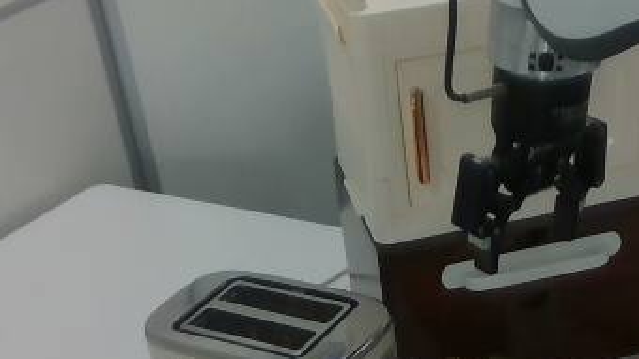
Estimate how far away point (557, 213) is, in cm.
98.1
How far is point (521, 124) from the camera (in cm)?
86.4
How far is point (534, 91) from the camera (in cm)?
84.6
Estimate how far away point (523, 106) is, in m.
0.856
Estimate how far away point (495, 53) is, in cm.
84.8
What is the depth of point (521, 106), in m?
0.856
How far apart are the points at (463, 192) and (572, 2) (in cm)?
23.0
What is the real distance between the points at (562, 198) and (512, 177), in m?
0.092
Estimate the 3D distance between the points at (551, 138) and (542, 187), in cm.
6.2
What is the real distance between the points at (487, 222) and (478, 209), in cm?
2.6
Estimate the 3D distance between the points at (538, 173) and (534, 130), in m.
0.044
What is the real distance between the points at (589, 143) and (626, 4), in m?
0.271
